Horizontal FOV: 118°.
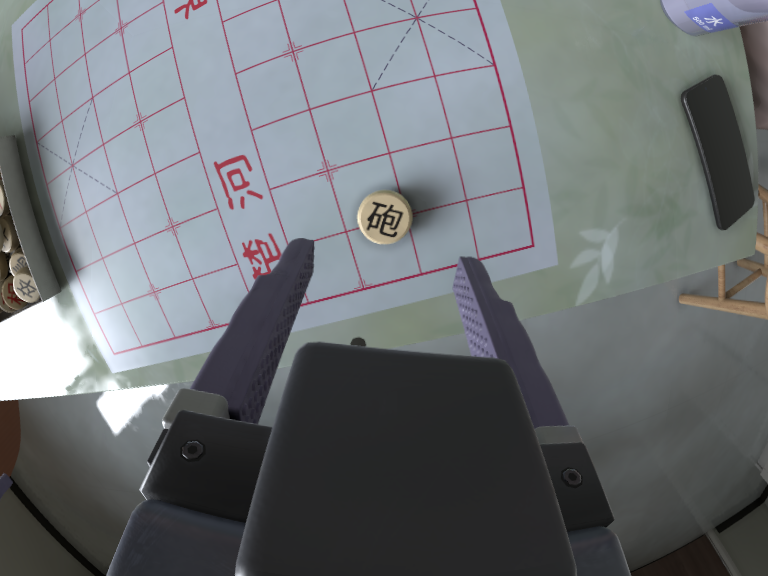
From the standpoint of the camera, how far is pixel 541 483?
0.033 meters

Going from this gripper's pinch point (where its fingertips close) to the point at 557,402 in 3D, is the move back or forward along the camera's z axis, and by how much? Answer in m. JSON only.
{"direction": "back", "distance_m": 0.080}

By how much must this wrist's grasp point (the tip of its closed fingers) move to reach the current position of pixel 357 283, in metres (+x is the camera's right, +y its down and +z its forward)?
(-0.022, 0.007, 0.132)

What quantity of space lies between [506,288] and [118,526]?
196.3 centimetres

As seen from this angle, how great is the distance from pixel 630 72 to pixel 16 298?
2.165 feet

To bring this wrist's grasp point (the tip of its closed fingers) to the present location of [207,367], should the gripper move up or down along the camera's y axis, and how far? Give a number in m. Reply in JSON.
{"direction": "down", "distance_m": 0.031}

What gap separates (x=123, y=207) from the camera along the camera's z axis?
0.900 feet

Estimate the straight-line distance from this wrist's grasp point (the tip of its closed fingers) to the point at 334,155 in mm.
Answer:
136

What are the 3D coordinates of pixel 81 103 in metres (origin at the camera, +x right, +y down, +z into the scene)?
(-0.283, -0.172, 0.237)

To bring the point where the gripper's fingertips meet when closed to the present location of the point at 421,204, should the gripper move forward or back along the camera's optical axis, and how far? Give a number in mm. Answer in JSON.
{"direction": "forward", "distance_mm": 110}

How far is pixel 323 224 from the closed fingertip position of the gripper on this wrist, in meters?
0.130

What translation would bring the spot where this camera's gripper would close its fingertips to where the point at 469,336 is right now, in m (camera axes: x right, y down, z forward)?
(0.031, 0.029, -0.033)

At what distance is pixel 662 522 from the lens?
1.188 meters

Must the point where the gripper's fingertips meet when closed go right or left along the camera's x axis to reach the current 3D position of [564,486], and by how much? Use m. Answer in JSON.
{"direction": "right", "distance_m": 0.032}

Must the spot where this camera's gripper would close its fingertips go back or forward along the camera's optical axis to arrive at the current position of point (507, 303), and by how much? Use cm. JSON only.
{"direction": "back", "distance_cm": 3.8}

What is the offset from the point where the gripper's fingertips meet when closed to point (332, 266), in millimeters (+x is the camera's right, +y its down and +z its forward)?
(-42, -6, 127)

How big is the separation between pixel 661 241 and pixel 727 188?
106 mm

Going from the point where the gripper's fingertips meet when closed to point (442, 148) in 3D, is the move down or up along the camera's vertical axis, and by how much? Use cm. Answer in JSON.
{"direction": "up", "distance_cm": 9.3}

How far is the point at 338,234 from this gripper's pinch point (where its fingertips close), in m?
0.127

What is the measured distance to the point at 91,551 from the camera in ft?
4.488
